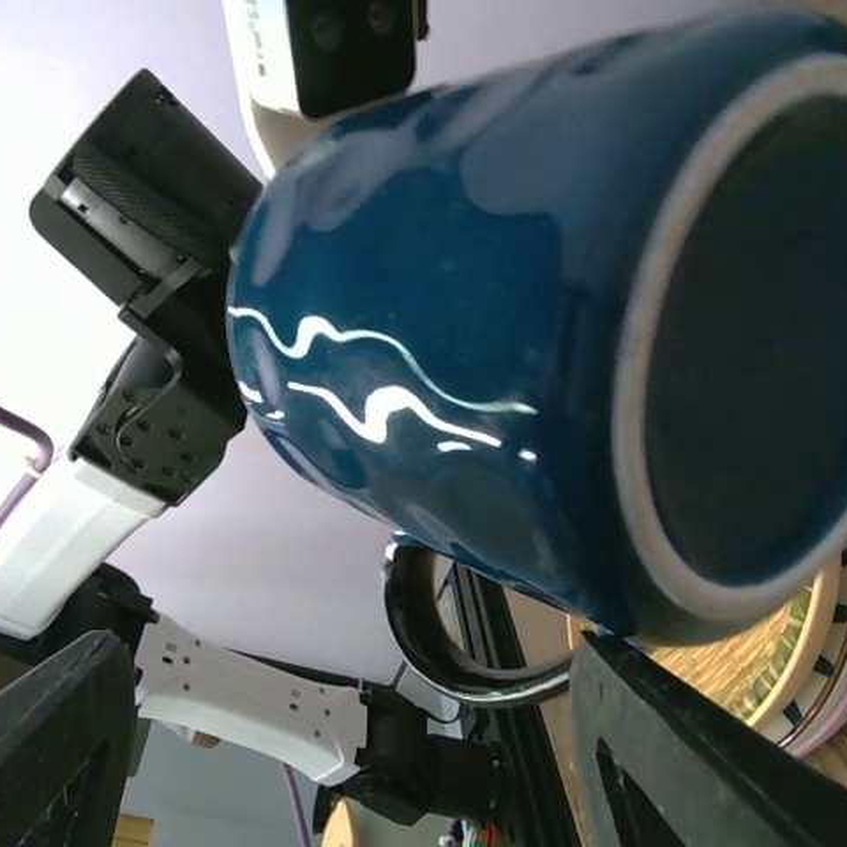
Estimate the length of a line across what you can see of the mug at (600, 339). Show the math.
Real size ≈ 7.9 cm
Opposite edges: (524, 68), (686, 642)
Size in the image = sqrt((686 - 524)^2 + (642 - 68)^2) = 596 px
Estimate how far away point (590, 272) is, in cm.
7.2
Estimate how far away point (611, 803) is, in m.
0.08
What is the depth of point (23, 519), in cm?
36.5
